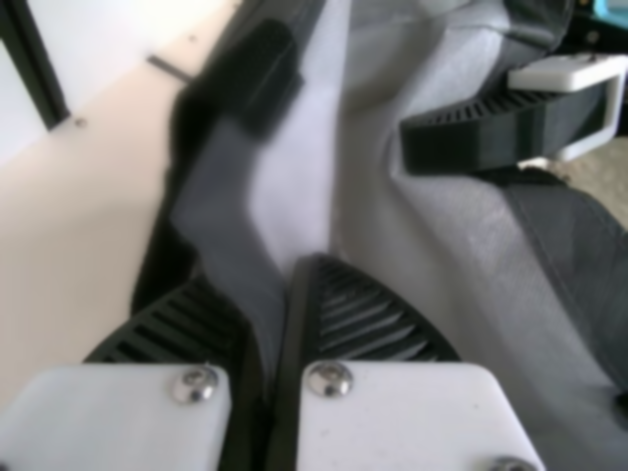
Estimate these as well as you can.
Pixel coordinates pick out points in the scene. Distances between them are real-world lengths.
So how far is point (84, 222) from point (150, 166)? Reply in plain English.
roughly 4.4 inches
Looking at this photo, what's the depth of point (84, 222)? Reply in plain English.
Approximately 18.1 inches.
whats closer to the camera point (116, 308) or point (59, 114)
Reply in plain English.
Point (116, 308) is in front.
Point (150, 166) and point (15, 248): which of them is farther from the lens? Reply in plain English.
Point (150, 166) is deeper.
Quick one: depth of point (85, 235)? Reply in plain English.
17.9 inches, roughly.
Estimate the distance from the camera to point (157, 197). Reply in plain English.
It's 19.8 inches away.
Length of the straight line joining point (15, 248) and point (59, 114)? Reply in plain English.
Estimated: 7.5 inches.
